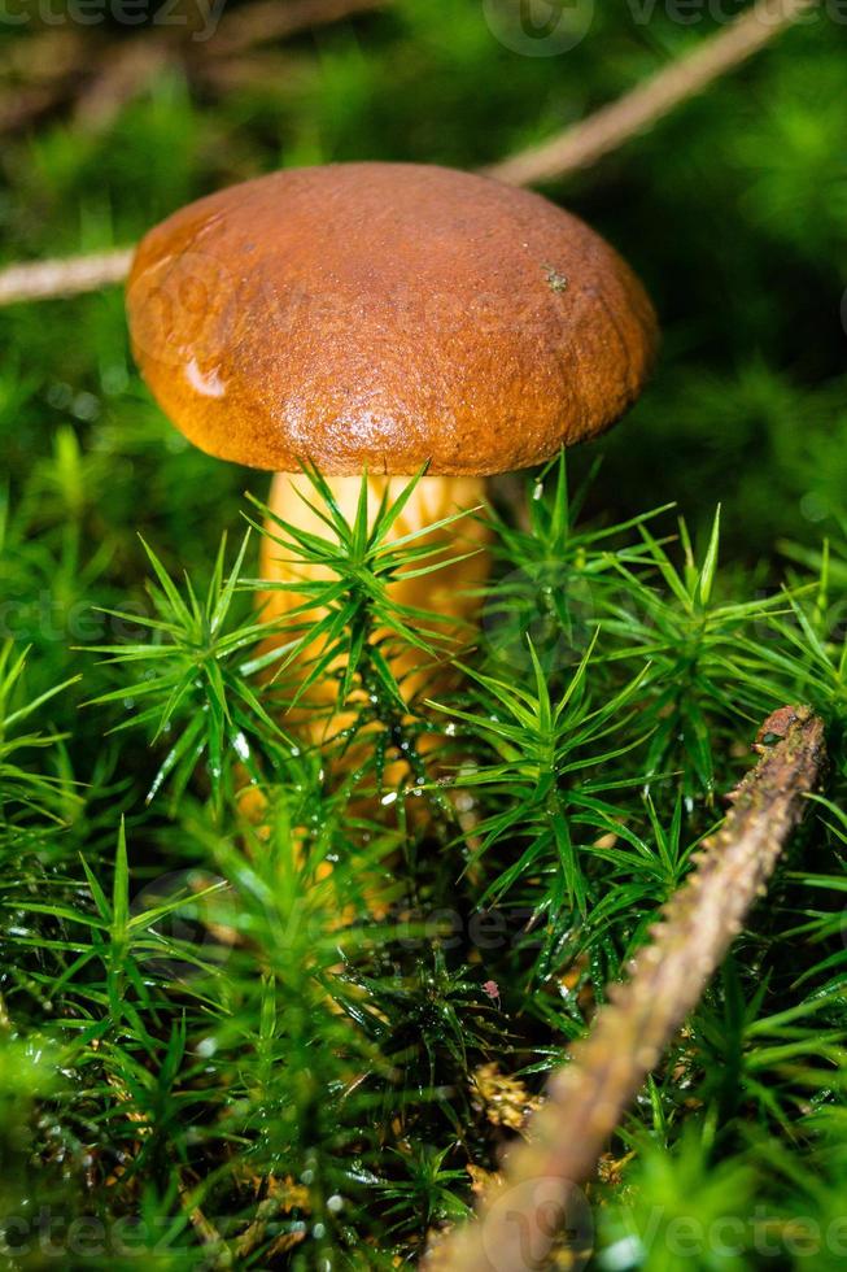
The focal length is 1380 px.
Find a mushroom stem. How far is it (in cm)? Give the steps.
Location: (409, 592)
Opposite edges: (295, 722), (445, 478)
Apparent size = sqrt((445 - 295)^2 + (722 - 478)^2) = 286 px
Actual size ≈ 3.3 cm
Distance = focal length * actual size / apparent size = 1380 * 3.3 / 286 = 15.9 cm
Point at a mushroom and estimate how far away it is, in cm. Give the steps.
Location: (385, 342)
Opposite edges: (129, 314), (646, 369)
Apparent size = sqrt((646 - 129)^2 + (369 - 314)^2) = 520 px
Actual size ≈ 5.0 cm
Distance = focal length * actual size / apparent size = 1380 * 5.0 / 520 = 13.3 cm
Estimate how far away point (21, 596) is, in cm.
16.6
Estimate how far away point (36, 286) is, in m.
0.195
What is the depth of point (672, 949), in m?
0.102
